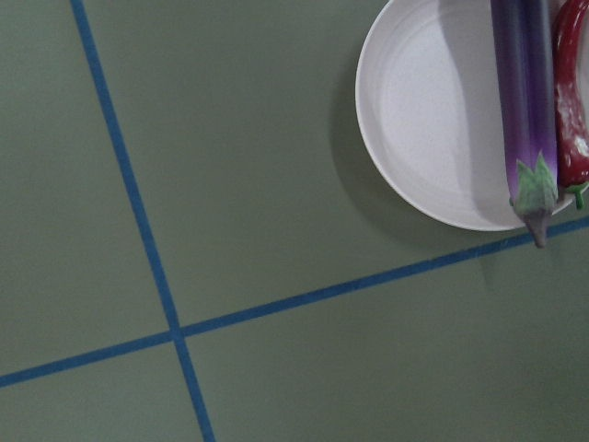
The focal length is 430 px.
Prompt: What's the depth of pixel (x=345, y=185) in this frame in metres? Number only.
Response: 0.373

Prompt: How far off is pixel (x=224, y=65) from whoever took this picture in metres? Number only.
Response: 0.358

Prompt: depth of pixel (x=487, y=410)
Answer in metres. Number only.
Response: 0.381

